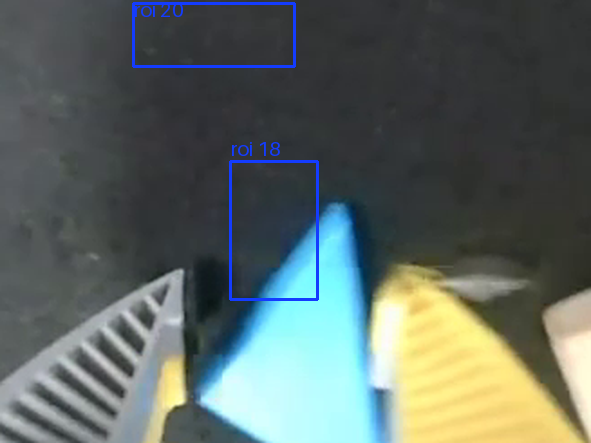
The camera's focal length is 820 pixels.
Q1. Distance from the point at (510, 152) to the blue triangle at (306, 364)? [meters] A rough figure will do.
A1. 0.04

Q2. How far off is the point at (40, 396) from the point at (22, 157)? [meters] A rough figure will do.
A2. 0.03

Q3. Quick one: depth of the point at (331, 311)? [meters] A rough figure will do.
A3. 0.11

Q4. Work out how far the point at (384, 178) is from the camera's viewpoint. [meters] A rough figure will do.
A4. 0.10

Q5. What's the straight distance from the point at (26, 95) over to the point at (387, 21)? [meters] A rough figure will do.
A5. 0.04

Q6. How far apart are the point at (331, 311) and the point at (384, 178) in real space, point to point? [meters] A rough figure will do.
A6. 0.02

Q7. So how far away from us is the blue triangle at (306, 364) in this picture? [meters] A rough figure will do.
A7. 0.11

